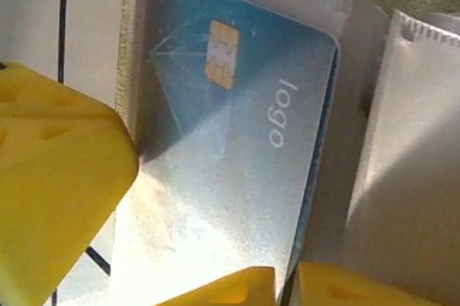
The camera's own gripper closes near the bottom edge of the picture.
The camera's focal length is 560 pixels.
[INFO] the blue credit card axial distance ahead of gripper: 24 millimetres
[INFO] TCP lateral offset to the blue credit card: 9 millimetres left
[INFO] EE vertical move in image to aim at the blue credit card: Up
